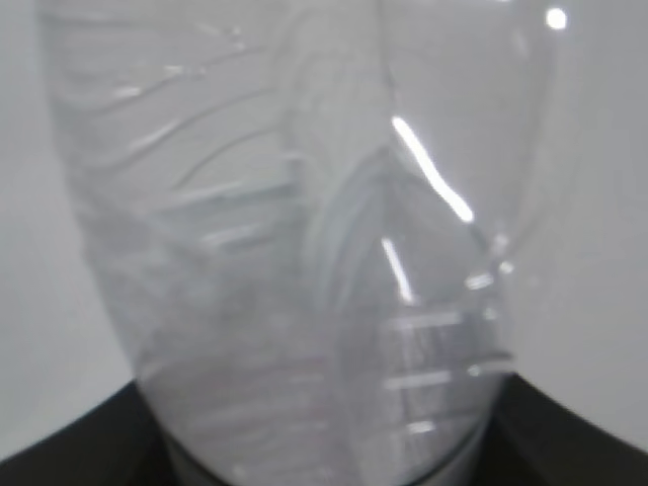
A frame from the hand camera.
(1) the depth at pixel (34, 295) (centimeters)? Round it. Tell me briefly.
Solution: About 28 cm.
(2) Tell me the distance between the camera and pixel (44, 382). Report lengths in centimeters. Round it. Tell me briefly.
Solution: Roughly 28 cm.
(3) Give me the range from the camera to pixel (79, 340). Report lengths in centimeters. Round it. Tell me briefly.
Solution: About 29 cm from the camera.
(4) Pixel (23, 253) closer than 60 cm to the lens? (Y/N)
Solution: Y
(5) Estimate the real-world distance between pixel (58, 66) and pixel (44, 382). Report lengths in centimeters. Round it. Tell me briefly.
Solution: They're about 18 cm apart.
(6) How far is pixel (79, 340) to pixel (16, 57) (centimeters)? Round it. Tell me briefly.
Solution: About 16 cm, straight-line.
(7) From the camera, how far is pixel (60, 359) (centimeters)? Round it. Tell me briefly.
Solution: 29 cm, roughly.
(8) Estimate depth: pixel (16, 57). Report lengths in centimeters. Round it. Tell me briefly.
Solution: Depth: 28 cm.
